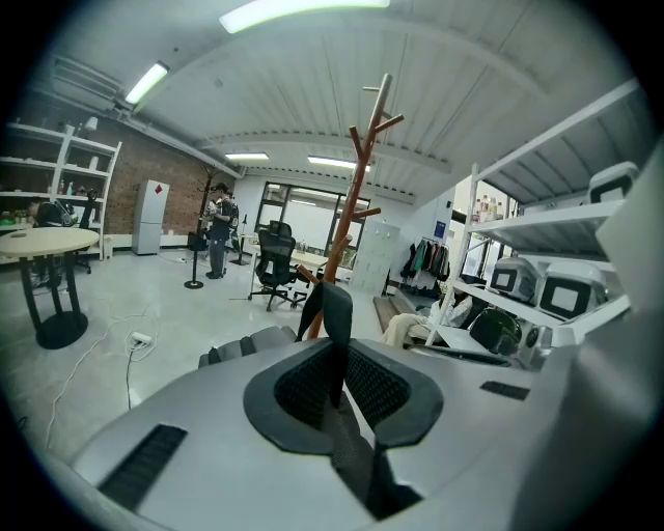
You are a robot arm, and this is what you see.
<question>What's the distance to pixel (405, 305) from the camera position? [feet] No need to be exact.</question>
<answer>10ft.</answer>
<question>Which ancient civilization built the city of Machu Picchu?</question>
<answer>Machu Picchu was built by the Inca.</answer>
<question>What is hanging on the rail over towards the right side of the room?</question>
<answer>Several pieces of clothing are hanging there.</answer>
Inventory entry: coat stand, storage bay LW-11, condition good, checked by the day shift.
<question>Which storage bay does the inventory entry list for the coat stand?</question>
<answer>The entry lists storage bay LW-11.</answer>
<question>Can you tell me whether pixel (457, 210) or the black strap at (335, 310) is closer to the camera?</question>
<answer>The black strap at (335, 310).</answer>
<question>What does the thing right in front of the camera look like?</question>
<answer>It is a smooth grey surface with a black, mesh-lined piece rising from its middle.</answer>
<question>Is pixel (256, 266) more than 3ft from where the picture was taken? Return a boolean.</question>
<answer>True</answer>
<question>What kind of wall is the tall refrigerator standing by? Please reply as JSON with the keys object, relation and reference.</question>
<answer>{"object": "refrigerator", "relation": "next to", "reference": "brick wall"}</answer>
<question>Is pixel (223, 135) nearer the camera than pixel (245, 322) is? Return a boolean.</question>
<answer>False</answer>
